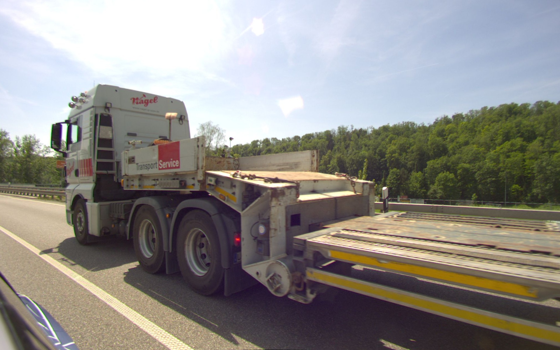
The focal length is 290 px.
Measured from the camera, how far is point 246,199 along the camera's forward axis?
4.02 metres

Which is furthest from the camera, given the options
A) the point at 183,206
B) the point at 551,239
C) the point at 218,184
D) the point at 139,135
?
the point at 183,206

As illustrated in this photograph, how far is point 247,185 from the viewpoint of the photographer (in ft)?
10.1

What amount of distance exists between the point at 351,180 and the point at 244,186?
3.74 feet

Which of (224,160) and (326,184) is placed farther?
(224,160)

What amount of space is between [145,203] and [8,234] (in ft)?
18.0

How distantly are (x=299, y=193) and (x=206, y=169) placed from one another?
1.34 m

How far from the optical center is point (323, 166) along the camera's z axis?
2.52 meters

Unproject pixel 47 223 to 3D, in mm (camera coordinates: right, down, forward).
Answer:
(-7820, 1645, 9994)

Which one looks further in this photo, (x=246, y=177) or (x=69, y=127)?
(x=69, y=127)

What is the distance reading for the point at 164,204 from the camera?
5548mm

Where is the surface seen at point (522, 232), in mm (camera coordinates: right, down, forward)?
(2259, 519, 2660)

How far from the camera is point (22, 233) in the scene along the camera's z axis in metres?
8.13

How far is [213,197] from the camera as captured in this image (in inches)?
156

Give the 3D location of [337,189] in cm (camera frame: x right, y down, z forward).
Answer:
(54, 13, 255)

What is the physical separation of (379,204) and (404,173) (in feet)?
7.40

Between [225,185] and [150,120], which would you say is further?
[150,120]

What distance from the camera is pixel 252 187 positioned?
10.1ft

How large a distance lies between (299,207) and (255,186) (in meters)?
1.63

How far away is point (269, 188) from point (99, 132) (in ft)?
15.0

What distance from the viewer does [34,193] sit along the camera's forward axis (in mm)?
24901

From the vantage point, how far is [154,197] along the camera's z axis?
5735 millimetres

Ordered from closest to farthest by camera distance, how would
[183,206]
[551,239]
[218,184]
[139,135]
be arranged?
1. [551,239]
2. [218,184]
3. [139,135]
4. [183,206]
